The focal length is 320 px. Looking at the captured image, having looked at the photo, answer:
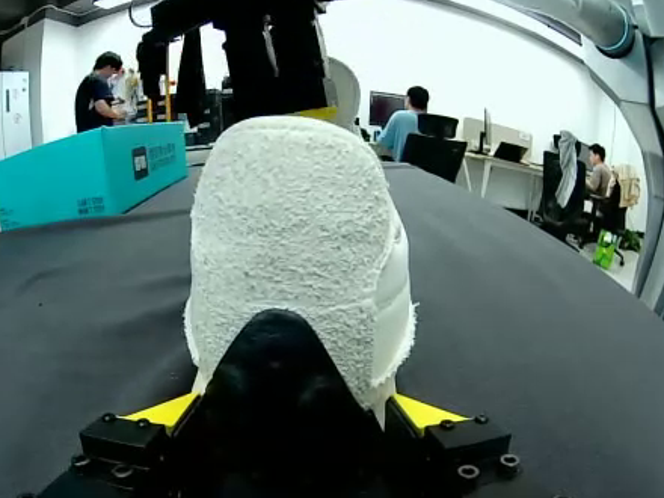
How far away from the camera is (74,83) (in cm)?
234.6

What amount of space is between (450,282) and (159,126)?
0.59 m

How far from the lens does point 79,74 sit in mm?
2349

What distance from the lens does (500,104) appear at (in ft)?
9.99

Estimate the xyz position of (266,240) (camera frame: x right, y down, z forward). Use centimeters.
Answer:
(-1.7, -0.2, 8.1)

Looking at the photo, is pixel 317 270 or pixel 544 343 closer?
pixel 317 270

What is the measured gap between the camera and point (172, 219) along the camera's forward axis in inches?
15.02

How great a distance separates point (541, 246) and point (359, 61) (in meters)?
3.08

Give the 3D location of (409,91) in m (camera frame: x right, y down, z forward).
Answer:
(0.668, -1.314, 2.376)

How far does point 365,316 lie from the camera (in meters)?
0.08

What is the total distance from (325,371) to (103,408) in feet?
0.39

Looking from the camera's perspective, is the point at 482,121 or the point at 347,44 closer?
the point at 347,44

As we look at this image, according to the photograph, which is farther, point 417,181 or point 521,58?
point 521,58

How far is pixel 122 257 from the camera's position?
0.27m

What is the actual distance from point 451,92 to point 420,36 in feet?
2.27

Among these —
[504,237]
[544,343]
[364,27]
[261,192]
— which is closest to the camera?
[261,192]

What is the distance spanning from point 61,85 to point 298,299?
4006 mm

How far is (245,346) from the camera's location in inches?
2.93

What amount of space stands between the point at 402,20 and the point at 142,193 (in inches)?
132.51

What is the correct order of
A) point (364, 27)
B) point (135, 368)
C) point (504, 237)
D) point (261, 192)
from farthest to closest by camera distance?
1. point (364, 27)
2. point (504, 237)
3. point (135, 368)
4. point (261, 192)

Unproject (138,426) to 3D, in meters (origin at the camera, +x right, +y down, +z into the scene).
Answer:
(-0.047, 0.043, 0.058)

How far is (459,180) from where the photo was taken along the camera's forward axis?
299.1 centimetres

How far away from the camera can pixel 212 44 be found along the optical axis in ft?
8.23
